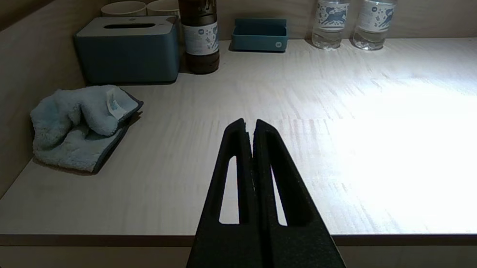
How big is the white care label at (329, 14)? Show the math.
Actual size: about 6.0 cm
Edge pixels: (316, 12), (346, 18)
Size in the image = sqrt((346 - 316)^2 + (18 - 12)^2) = 31 px
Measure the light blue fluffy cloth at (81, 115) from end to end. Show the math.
Actual size: about 12.2 cm
Edge pixels: (50, 164), (101, 85)
Size in the image = sqrt((101 - 50)^2 + (164 - 85)^2) = 94 px
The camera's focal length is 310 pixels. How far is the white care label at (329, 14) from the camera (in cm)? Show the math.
Depth = focal length * actual size / size in the image = 310 * 6.0 / 31 = 60.0 cm
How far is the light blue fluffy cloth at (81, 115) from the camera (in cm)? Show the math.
Depth = focal length * actual size / size in the image = 310 * 12.2 / 94 = 40.2 cm
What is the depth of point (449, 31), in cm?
69.3
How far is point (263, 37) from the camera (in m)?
0.633
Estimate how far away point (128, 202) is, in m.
0.342
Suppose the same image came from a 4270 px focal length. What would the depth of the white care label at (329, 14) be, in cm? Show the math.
Depth = focal length * actual size / size in the image = 4270 * 6.0 / 31 = 826.5 cm
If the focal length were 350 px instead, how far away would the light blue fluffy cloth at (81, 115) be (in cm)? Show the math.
Depth = focal length * actual size / size in the image = 350 * 12.2 / 94 = 45.4 cm
